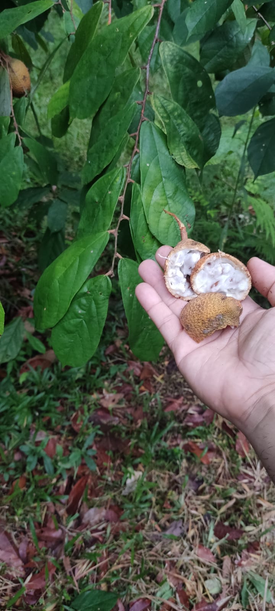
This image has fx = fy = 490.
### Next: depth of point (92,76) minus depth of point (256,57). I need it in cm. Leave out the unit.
-14.8

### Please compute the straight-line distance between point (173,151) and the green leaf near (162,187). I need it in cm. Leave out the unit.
3.2

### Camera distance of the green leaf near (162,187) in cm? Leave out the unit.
43.1

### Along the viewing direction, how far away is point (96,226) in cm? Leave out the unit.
42.7

